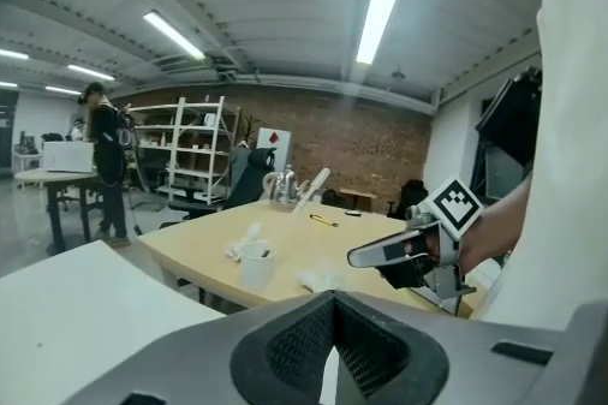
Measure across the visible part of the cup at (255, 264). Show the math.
Actual span: about 6.0 cm
Edge pixels: (240, 264), (273, 264)
Span in the image = 273 - 240 = 33 px
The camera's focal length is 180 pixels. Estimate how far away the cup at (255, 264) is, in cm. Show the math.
Depth = focal length * actual span / span in the image = 180 * 6.0 / 33 = 32.7 cm
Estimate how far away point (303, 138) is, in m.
3.33
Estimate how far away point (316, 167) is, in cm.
340.2
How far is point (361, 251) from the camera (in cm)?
23.6
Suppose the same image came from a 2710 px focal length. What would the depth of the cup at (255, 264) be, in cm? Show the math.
Depth = focal length * actual span / span in the image = 2710 * 6.0 / 33 = 492.7 cm
